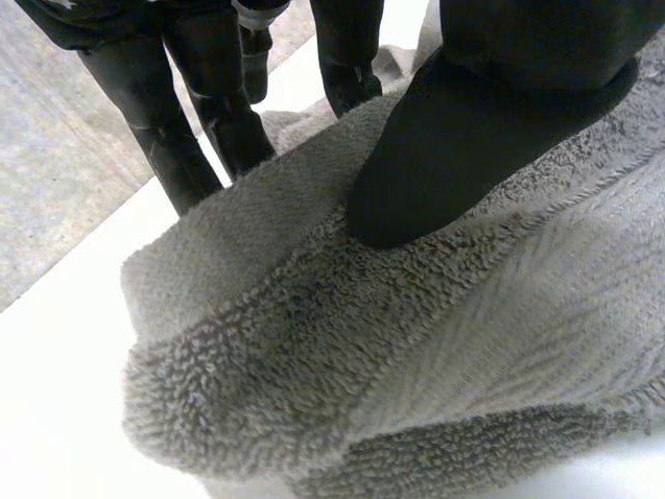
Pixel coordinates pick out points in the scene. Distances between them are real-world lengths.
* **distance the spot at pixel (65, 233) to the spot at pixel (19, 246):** 5.7 cm
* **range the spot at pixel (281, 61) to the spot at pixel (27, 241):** 52.1 cm
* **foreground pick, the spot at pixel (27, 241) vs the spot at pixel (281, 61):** the spot at pixel (27, 241)
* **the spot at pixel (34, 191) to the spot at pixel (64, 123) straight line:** 10.4 cm
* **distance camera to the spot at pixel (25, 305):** 52.2 cm
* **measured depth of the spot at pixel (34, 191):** 56.4 cm
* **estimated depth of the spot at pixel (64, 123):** 57.6 cm
